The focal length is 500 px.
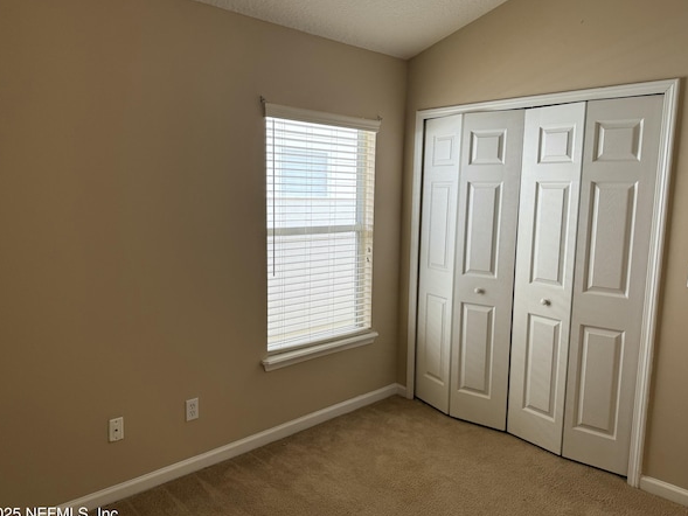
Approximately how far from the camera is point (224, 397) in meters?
2.70

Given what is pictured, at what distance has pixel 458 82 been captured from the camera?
309cm

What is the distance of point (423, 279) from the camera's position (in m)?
3.42

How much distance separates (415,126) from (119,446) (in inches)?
99.4

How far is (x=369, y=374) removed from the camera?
11.4 feet

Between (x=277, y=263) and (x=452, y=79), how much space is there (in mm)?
1577

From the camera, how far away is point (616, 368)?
2.59 m

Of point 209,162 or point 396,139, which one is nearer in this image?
point 209,162

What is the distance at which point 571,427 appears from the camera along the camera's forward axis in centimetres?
277

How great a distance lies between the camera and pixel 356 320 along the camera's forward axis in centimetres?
336

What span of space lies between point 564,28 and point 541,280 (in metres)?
1.35

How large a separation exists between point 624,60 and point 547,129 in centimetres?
47

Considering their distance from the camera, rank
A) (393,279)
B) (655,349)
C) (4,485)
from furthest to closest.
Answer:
(393,279) → (655,349) → (4,485)

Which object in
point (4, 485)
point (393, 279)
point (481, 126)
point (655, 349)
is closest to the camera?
point (4, 485)

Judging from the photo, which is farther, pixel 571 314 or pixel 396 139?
pixel 396 139

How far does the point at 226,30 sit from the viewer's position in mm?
2477

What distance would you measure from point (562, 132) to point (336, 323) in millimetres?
1715

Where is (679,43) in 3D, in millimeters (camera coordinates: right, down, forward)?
(1523, -973, 2277)

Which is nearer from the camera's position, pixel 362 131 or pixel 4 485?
pixel 4 485

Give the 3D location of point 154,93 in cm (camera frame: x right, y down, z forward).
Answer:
(-85, -74, 227)

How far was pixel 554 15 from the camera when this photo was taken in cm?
266

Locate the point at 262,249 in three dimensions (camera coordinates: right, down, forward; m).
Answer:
(-0.44, -0.05, 2.74)

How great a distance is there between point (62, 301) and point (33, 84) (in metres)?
0.87
